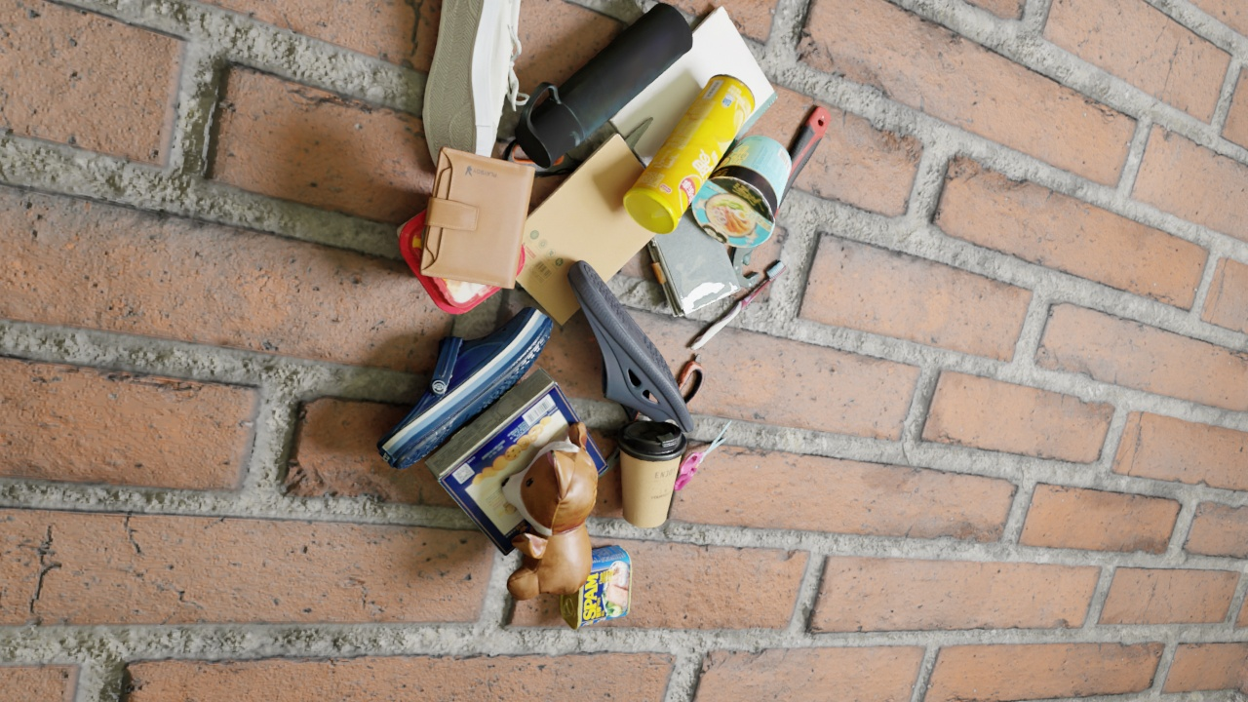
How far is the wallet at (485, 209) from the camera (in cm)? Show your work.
Edge pixels: (487, 156), (465, 282)
Real size across the line of sight: about 13.1 cm
Size in the image = sqrt((487 - 465)^2 + (282 - 156)^2) = 128 px
Focal length: about 890 px
Depth = focal length * real size / size in the image = 890 * 13.1 / 128 = 91.1 cm
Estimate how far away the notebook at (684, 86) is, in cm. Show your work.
Edge pixels: (749, 48), (642, 163)
Real size across the line of sight: about 20.3 cm
Size in the image = sqrt((749 - 642)^2 + (163 - 48)^2) = 157 px
Depth = focal length * real size / size in the image = 890 * 20.3 / 157 = 115.1 cm
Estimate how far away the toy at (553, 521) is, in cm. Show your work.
Edge pixels: (568, 426), (577, 590)
Real size across the line of sight: about 19.7 cm
Size in the image = sqrt((577 - 568)^2 + (590 - 426)^2) = 164 px
Depth = focal length * real size / size in the image = 890 * 19.7 / 164 = 106.9 cm
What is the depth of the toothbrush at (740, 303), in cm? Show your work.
Edge pixels: (692, 350), (783, 262)
Real size across the line of sight: about 17.7 cm
Size in the image = sqrt((783 - 692)^2 + (350 - 262)^2) = 127 px
Depth = focal length * real size / size in the image = 890 * 17.7 / 127 = 124.0 cm
